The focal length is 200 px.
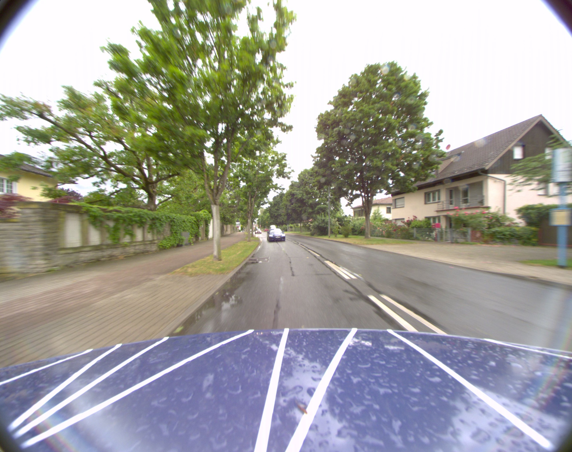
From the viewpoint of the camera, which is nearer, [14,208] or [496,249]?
[14,208]

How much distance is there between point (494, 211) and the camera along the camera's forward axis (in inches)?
662

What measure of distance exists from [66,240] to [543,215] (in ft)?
82.5

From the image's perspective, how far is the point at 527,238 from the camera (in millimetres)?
13418

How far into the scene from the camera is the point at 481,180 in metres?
17.3

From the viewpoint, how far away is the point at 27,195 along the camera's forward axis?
16.5 meters

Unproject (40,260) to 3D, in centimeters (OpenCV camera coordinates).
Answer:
(-723, 95, 589)

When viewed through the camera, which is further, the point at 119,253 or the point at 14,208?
the point at 119,253

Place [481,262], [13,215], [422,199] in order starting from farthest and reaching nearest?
[422,199] > [481,262] > [13,215]

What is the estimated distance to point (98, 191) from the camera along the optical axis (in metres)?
13.7

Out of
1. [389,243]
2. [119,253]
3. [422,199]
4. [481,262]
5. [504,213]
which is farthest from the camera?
[422,199]

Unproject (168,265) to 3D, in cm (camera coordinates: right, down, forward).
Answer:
(-492, 152, 830)

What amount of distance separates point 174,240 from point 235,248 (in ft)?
13.1

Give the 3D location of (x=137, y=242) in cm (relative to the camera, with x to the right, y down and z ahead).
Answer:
(-750, 72, 1007)

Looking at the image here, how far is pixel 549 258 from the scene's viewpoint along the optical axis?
8.24m

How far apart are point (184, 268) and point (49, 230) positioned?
3.97 m

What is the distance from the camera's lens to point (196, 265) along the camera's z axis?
809 cm

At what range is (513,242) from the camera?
13291mm

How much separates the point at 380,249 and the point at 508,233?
8.94m

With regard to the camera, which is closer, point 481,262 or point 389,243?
point 481,262

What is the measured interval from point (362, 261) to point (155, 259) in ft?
31.7

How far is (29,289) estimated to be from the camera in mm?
5101

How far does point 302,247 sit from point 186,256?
315 inches
